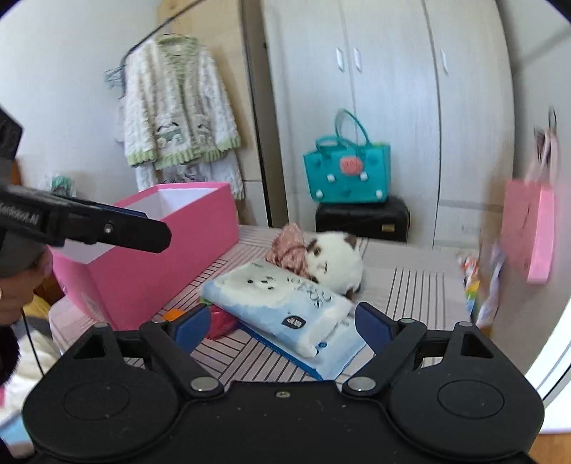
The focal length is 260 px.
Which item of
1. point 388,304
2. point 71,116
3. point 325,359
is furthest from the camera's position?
point 71,116

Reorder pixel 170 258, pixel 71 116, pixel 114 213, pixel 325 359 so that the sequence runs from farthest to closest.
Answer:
pixel 71 116 → pixel 170 258 → pixel 325 359 → pixel 114 213

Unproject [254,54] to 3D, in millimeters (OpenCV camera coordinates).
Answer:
(-144, -1018, 1132)

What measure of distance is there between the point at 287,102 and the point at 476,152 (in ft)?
2.724

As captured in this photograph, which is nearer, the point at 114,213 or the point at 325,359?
the point at 114,213

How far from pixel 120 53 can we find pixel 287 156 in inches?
52.57

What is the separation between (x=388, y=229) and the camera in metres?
0.903

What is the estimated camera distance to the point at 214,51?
3.720 feet

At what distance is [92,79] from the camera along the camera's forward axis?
3.423ft

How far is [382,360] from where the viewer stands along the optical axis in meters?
0.066

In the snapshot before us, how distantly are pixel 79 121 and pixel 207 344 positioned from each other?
1609 mm

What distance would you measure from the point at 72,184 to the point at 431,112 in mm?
1766

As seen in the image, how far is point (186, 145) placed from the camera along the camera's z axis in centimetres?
106.2

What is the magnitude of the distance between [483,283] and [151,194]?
4.059ft

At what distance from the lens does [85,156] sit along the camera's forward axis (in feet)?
3.897

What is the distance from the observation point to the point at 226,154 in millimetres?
1313

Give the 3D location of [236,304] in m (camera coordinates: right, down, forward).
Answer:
(-0.043, 0.053, 0.245)

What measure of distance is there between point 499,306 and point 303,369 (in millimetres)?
1111

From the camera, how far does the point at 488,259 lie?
0.884m

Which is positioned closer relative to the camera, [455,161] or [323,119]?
[455,161]

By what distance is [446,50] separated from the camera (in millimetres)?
664

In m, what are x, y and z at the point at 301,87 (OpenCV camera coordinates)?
(0.081, -0.684, 0.990)

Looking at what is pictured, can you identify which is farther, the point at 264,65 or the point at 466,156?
the point at 264,65
